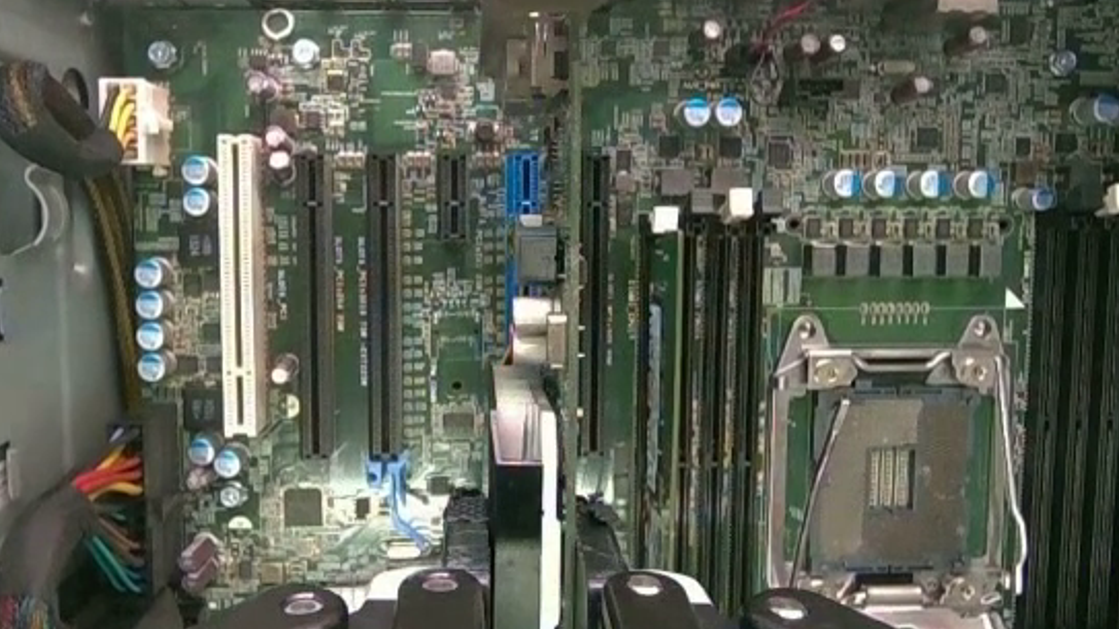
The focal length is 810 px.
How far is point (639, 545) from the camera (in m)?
0.249
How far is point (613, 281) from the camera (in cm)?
24.4
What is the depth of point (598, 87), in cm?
24.1
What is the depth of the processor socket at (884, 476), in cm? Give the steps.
Real size ≈ 7.7 cm
Opposite edges: (769, 476), (1014, 476)
Size in pixels = 1014 - 769 = 245 px
Distance from the camera = focal length * real size / size in pixels = 810 * 7.7 / 245 = 25.5 cm
